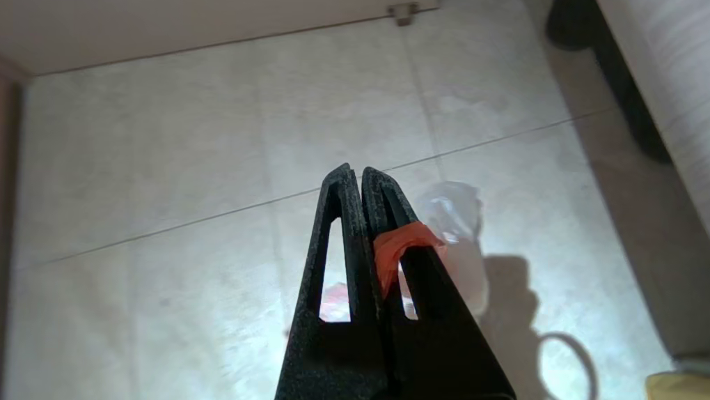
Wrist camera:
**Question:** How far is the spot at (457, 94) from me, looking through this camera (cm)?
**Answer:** 78.4 cm

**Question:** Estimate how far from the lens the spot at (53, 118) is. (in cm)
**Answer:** 97.8 cm

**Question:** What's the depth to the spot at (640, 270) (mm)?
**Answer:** 647 mm

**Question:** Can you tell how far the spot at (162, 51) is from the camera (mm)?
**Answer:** 941 mm

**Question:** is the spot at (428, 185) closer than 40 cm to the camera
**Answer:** No

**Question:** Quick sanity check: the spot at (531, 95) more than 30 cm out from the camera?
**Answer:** Yes

